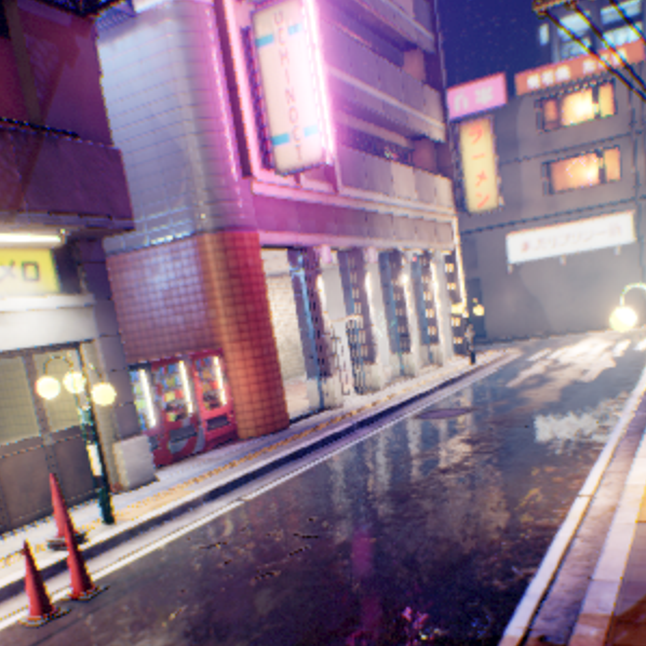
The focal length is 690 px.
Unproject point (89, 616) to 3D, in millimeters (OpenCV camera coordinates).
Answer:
(-2363, 3004, 6699)

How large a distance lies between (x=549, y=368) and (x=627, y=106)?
18.1 metres

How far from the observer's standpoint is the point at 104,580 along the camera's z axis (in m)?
7.78

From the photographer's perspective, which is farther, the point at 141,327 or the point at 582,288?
the point at 582,288

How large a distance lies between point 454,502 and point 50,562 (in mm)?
5086

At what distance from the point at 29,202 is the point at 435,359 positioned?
18.3 metres

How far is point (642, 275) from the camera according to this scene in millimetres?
34007

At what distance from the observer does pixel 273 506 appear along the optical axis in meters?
9.95

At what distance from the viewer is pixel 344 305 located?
1215 inches

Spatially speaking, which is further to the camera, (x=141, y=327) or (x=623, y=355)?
(x=623, y=355)

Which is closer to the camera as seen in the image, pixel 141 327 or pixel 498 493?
pixel 498 493

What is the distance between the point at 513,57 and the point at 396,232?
47.4m

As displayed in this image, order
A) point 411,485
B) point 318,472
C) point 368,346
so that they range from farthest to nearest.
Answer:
point 368,346
point 318,472
point 411,485

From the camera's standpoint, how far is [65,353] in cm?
1203

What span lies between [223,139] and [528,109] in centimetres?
2526

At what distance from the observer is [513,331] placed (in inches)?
1477

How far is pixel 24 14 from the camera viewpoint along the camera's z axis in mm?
10563

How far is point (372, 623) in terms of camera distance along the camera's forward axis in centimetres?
552

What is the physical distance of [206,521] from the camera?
968cm

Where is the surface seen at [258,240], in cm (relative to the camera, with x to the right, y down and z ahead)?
(-140, -167, 1609)

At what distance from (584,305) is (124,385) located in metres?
29.2

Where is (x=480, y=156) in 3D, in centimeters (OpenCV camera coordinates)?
(608, -603, 2763)

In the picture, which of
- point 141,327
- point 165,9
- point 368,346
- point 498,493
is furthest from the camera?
point 368,346
